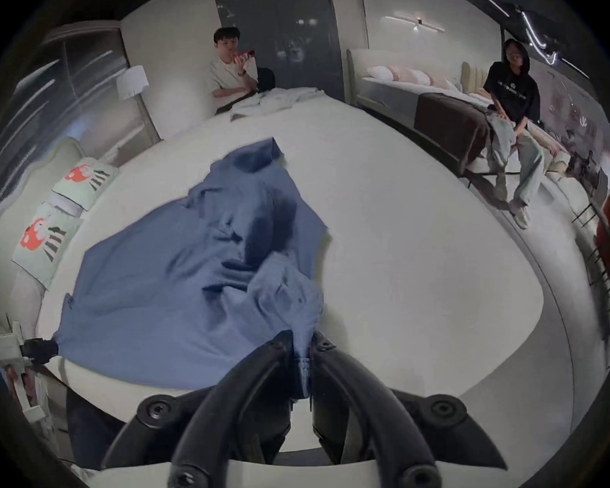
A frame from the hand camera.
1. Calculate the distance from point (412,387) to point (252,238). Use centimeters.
22.0 centimeters
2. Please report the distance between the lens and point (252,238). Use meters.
0.207 meters
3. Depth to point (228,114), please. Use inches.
35.1 inches
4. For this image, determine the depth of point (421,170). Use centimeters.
30.3 centimeters
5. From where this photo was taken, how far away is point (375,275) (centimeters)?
19.4 centimeters
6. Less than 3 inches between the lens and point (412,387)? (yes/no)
no
